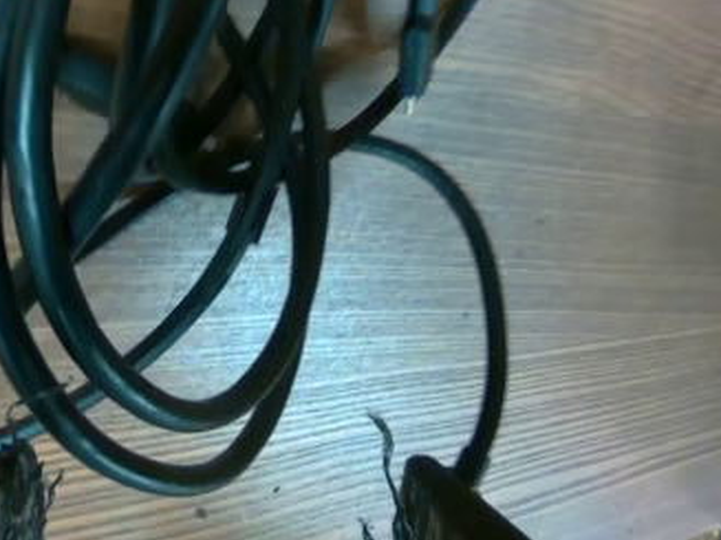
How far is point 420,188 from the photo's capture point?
247 millimetres

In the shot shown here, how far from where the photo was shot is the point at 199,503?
28.0 centimetres

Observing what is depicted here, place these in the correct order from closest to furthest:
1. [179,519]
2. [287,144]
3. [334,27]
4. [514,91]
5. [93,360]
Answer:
[93,360]
[287,144]
[334,27]
[514,91]
[179,519]

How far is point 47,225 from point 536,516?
1.490 ft

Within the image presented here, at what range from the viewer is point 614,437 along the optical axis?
47.8 cm

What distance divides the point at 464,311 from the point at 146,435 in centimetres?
13.7

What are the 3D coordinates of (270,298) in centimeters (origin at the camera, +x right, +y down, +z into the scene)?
(-3.0, 0.9, 23.6)

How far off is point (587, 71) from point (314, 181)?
0.145 meters

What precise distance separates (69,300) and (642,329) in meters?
0.365

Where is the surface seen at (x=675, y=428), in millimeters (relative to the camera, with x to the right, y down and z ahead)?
(208, 106, 532)

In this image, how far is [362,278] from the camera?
0.842 ft

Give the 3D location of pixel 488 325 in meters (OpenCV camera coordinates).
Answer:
(0.051, 0.022, 0.312)

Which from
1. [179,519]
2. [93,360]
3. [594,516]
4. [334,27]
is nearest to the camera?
[93,360]

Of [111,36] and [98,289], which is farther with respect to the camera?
[98,289]

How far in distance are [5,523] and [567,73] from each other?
0.232 metres

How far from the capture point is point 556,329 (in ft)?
1.169

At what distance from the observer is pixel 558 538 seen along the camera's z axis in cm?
53.8

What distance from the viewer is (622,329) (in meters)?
0.396

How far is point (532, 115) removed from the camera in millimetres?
259

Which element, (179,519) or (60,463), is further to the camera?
(179,519)

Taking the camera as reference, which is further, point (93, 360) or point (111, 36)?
point (111, 36)

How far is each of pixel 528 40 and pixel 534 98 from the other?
0.023 meters

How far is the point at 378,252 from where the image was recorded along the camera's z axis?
25.4 cm
